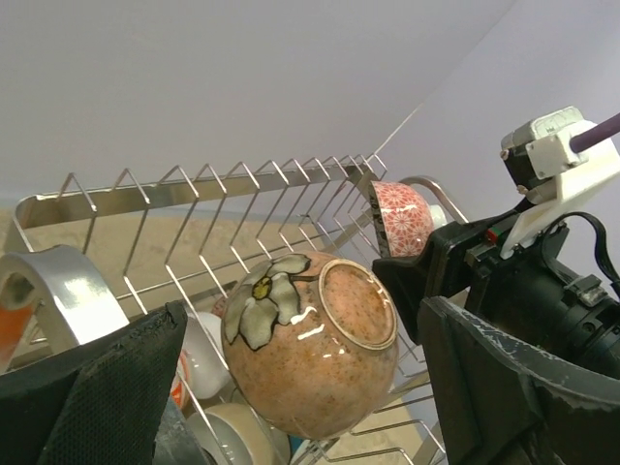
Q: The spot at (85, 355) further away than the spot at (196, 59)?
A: no
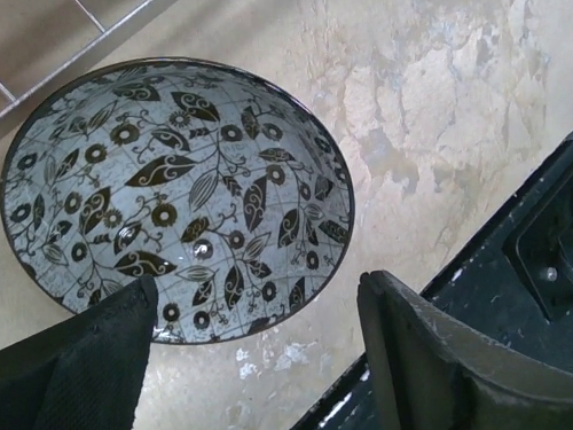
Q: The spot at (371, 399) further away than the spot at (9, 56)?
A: yes
